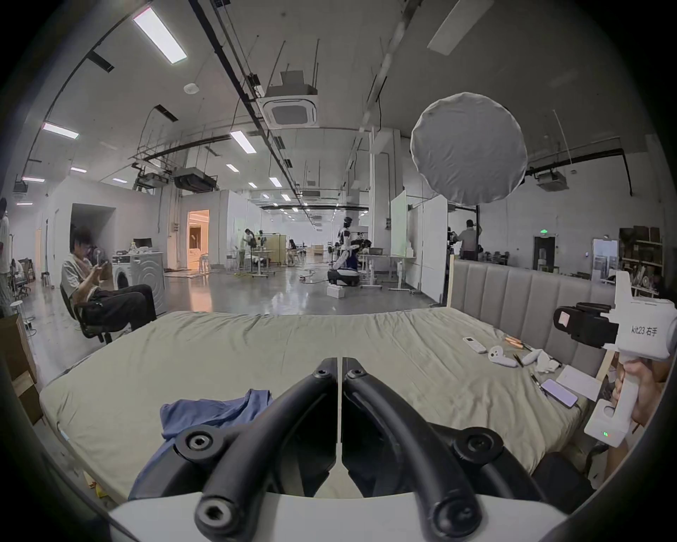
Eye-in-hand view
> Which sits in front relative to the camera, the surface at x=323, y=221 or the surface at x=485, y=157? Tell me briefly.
Should be the surface at x=485, y=157.
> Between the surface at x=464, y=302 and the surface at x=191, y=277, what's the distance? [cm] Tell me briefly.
Estimated: 634.2 cm.
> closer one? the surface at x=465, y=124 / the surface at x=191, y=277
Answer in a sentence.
The surface at x=465, y=124 is nearer.
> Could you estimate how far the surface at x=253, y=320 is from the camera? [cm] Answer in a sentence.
The depth is 106.0 cm.
